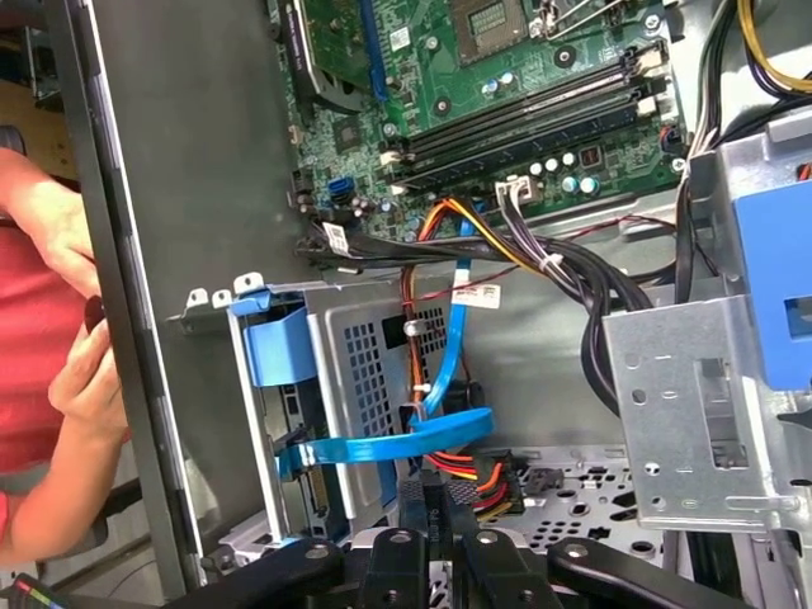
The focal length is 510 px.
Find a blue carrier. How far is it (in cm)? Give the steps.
Pixel: (277, 347)
Opposite edges: (275, 322), (285, 384)
Size in the image = sqrt((285 - 275)^2 + (384 - 322)^2) = 63 px
Physical size: about 2.6 cm
Distance = focal length * physical size / size in the image = 510 * 2.6 / 63 = 21.0 cm
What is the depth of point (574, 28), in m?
0.27
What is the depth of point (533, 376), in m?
0.32
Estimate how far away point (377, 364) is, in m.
0.25
